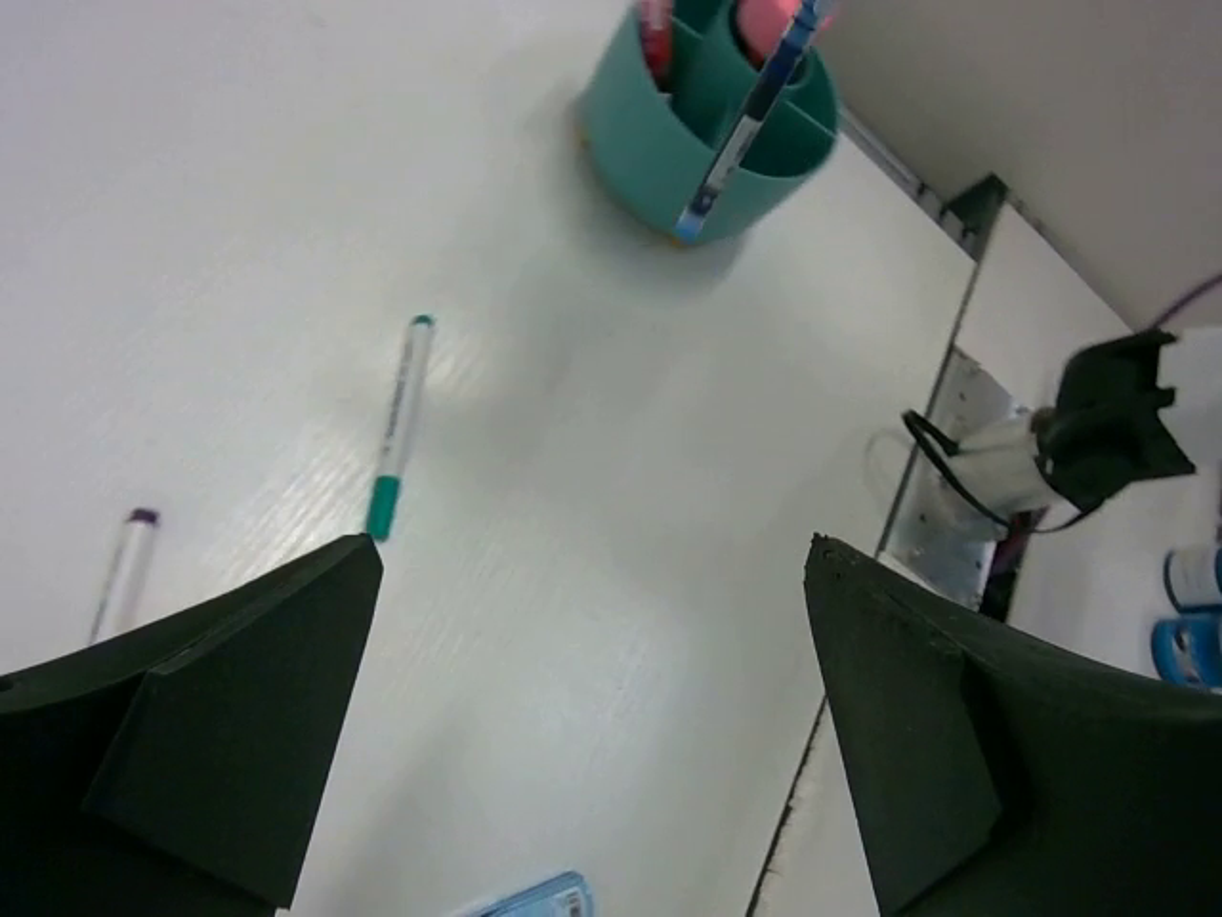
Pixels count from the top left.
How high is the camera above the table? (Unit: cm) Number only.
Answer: 37.7
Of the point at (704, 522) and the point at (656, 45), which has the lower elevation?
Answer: point at (704, 522)
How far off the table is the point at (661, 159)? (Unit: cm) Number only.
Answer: 6.5
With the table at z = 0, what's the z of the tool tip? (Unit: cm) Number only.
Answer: 24.2
